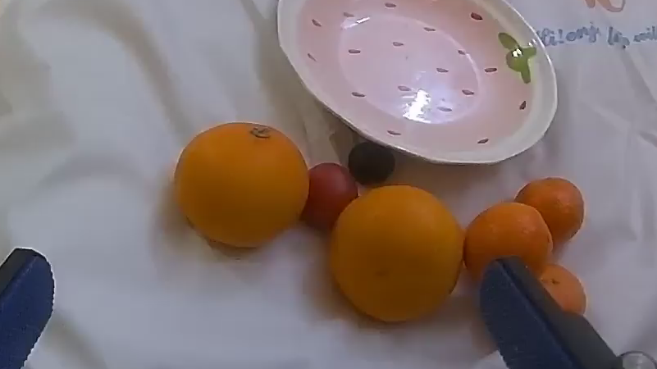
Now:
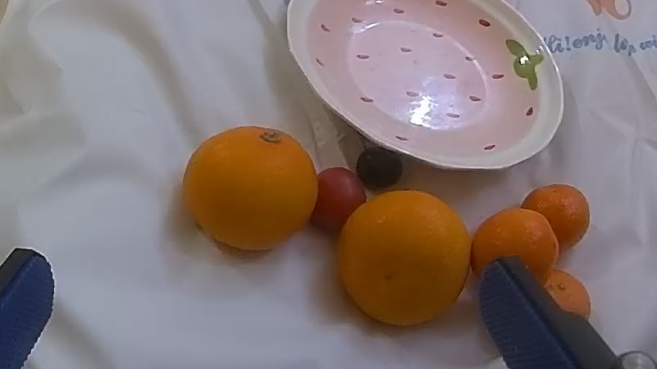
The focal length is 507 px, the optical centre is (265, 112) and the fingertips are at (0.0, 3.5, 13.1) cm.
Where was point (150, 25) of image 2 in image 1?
[140, 23]
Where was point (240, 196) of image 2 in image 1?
[230, 193]
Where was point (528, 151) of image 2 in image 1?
[522, 145]
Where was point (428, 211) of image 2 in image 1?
[420, 207]
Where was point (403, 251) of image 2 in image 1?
[396, 247]
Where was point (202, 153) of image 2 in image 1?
[191, 150]
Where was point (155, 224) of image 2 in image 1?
[145, 222]
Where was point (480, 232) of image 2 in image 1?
[473, 227]
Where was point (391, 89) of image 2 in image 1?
[383, 84]
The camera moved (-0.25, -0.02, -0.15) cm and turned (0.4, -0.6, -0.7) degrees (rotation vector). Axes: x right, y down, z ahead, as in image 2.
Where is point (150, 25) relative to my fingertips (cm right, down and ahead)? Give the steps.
In image 1: (140, 23)
Lens distortion: small
Corrected for the turn = (140, 23) rotated by (-0.4, 0.6, 0.7) degrees = (147, 25)
Disparity in x = 147 − 150 = -3 px, too small to triangulate
Depth by eye ≈ 30.2 cm
Right of the camera ≈ -7.0 cm
Down from the camera ≈ -5.3 cm
From the fingertips = (right, down, depth) − fingertips = (-7.0, -5.3, 30.2) − (0.0, 3.5, 13.1) = (-7.0, -8.8, 17.1) cm
If I closed now, would that point be between the fingertips? no
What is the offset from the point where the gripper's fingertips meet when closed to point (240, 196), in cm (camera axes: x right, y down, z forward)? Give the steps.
In image 1: (230, 193)
Lens distortion: small
Corrected for the turn = (230, 193) rotated by (-0.4, 0.6, 0.7) degrees = (234, 196)
Disparity in x = 234 − 240 = -6 px, too small to triangulate
Depth by eye ≈ 21.6 cm
Right of the camera = (x − centre x) × depth / focal length = (240 − 265) × 21.6 / 507 = -1.1 cm
Down from the camera = (y − centre y) × depth / focal length = (196 − 112) × 21.6 / 507 = 3.6 cm
From the fingertips = (right, down, depth) − fingertips = (-1.1, 3.6, 21.6) − (0.0, 3.5, 13.1) = (-1.1, 0.1, 8.5) cm
If I closed now, would that point be between the fingertips? no
